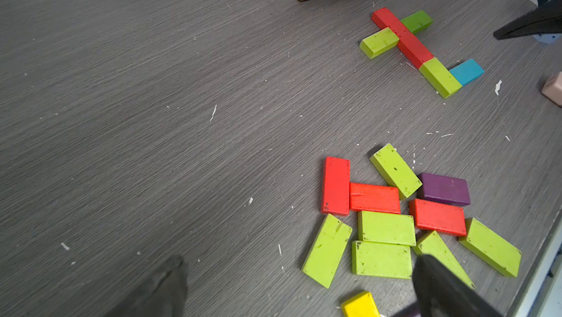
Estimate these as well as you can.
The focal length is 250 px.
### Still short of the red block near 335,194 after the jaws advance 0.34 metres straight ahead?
nope

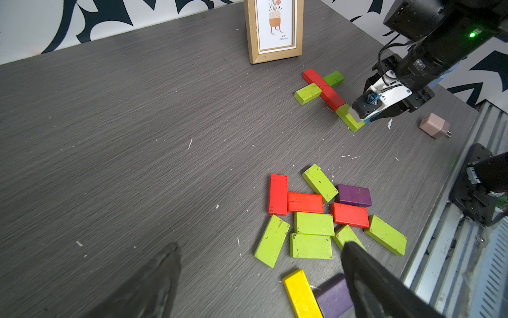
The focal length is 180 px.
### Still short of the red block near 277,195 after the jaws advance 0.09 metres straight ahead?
yep

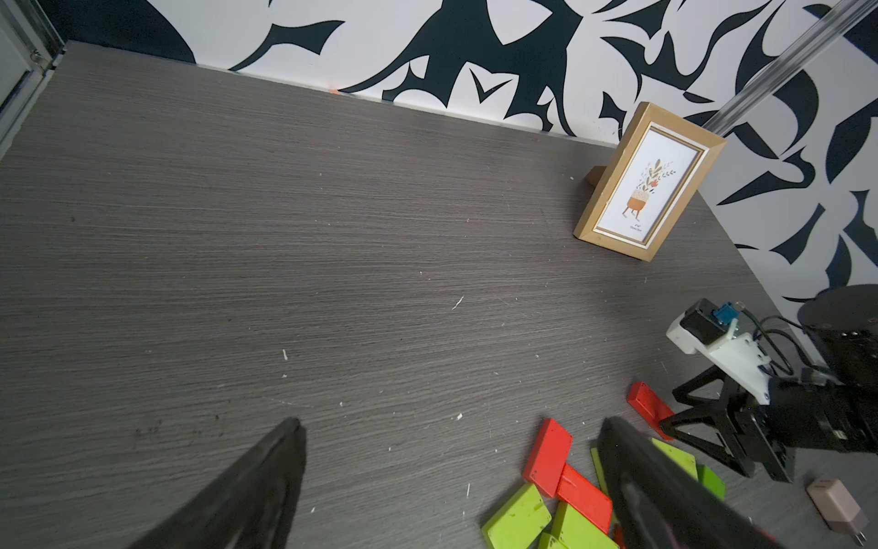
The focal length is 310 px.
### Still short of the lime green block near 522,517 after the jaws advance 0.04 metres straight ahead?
yep

